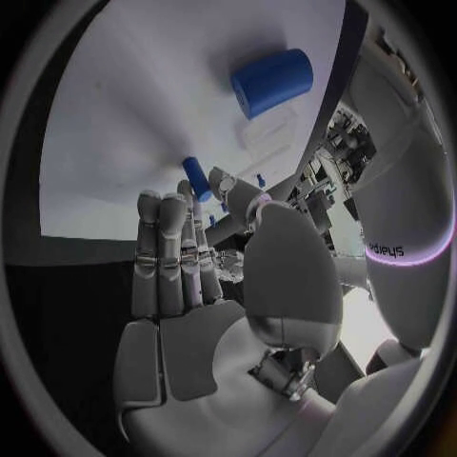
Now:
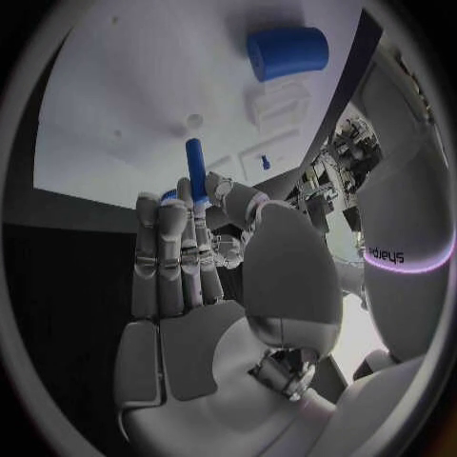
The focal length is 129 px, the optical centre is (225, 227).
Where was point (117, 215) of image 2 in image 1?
[123, 247]
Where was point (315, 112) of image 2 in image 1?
[305, 125]
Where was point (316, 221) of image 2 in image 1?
[317, 218]
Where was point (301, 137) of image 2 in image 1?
[293, 150]
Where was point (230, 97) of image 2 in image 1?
[220, 133]
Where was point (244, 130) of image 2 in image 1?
[236, 158]
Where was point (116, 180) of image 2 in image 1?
[120, 220]
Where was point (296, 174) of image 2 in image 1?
[293, 180]
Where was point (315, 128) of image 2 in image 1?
[306, 138]
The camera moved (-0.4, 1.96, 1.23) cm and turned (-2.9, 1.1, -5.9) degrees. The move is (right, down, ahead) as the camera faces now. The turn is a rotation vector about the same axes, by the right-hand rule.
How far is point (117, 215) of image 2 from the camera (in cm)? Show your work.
Same point in image 1: (123, 247)
Lens distortion: too large to triangulate
Depth ~ 21.7 cm
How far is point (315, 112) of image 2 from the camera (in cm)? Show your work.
Same point in image 1: (305, 125)
Lens distortion: too large to triangulate
Depth ~ 13.6 cm
